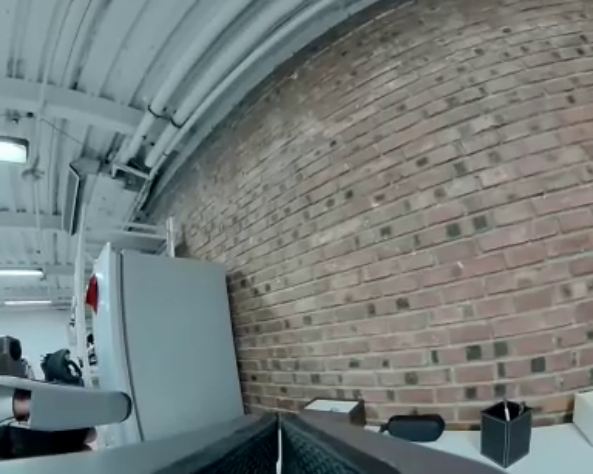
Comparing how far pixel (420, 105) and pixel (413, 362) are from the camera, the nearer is pixel (413, 362).
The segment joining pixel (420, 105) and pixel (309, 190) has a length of 51.9cm.
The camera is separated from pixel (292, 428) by 8.1cm.
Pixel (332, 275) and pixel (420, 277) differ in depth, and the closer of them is pixel (420, 277).
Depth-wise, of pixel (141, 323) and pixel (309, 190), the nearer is pixel (141, 323).
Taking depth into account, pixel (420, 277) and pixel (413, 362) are 26.2cm apart.
